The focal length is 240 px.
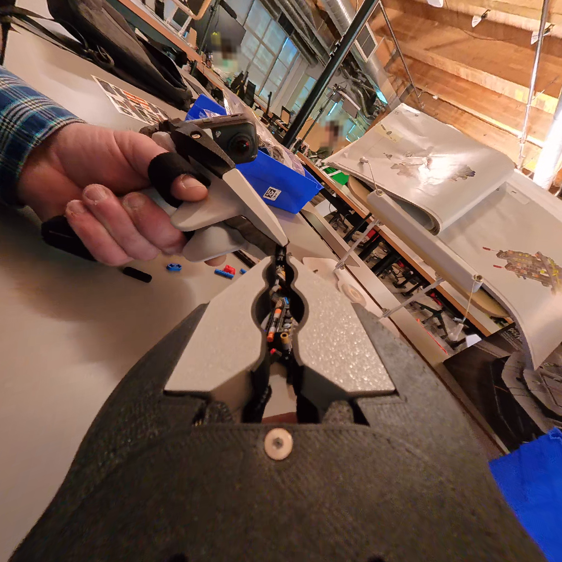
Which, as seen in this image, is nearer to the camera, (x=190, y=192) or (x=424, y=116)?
(x=190, y=192)

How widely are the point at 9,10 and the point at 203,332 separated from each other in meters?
0.849

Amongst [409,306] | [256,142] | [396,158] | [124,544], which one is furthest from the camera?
[409,306]

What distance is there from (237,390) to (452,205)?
423mm

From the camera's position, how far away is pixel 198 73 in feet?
13.136

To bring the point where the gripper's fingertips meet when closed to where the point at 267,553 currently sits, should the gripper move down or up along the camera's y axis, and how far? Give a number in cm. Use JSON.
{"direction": "down", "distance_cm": 5.7}

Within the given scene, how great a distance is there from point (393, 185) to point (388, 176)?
24mm

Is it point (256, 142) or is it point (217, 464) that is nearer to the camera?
point (217, 464)

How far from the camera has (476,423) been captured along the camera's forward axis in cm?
42.6

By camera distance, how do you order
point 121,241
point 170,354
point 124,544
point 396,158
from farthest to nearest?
point 396,158, point 121,241, point 170,354, point 124,544

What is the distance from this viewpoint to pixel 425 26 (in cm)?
415.6

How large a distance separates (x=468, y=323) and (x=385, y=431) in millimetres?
2454

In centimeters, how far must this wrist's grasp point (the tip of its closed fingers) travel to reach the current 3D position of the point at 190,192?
7.5

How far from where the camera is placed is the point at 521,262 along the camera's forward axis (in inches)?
13.76

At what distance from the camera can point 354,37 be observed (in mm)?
957

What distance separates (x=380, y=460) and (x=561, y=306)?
0.498 meters

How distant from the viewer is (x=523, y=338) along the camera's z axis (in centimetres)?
33.1

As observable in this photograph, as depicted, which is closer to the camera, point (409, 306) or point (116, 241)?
point (116, 241)

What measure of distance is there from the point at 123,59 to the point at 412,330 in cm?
98.8

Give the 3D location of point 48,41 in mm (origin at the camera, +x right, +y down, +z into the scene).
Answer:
(-479, -495, 487)

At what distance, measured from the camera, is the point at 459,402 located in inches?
17.38

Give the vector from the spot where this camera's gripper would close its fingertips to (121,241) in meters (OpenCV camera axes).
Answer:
(-0.118, -0.014, 0.021)

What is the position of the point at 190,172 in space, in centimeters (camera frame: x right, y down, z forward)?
(-6.1, -7.3, 16.0)

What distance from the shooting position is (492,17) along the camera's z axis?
10.637ft

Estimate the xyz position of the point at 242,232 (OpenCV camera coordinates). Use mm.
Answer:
(-31, -39, 189)

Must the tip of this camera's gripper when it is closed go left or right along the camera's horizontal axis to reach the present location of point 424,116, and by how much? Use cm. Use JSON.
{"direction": "right", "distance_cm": 27.0}

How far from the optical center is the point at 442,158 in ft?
1.308
